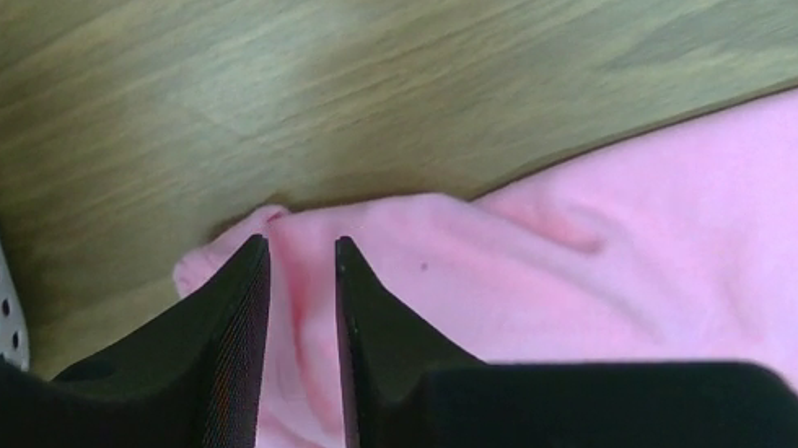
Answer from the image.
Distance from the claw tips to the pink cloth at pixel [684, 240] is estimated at 11.7cm.
